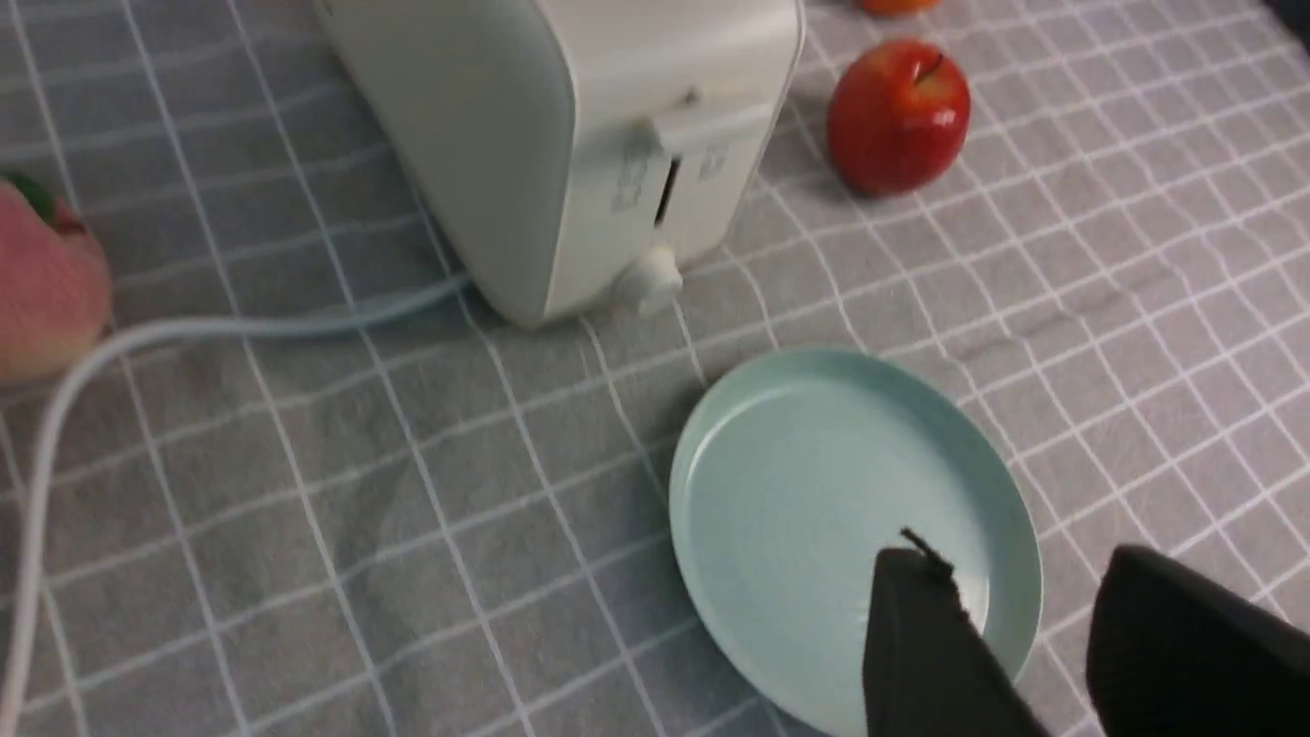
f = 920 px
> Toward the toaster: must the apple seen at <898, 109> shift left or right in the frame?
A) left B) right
A
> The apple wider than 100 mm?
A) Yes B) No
B
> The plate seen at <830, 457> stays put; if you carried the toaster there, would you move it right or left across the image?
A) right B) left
A
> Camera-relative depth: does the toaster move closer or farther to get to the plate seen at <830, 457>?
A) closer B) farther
B
